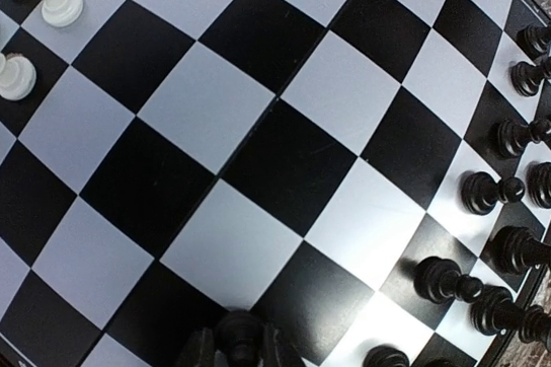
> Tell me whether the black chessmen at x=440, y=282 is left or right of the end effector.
Right
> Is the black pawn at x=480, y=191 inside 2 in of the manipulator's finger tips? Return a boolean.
False
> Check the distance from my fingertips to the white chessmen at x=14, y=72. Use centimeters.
11.2 cm
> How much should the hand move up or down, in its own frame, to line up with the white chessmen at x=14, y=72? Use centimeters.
Up 7.3 cm
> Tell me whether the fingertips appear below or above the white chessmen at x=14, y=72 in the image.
Below
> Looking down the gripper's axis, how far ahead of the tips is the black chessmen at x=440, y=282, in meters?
0.007 m
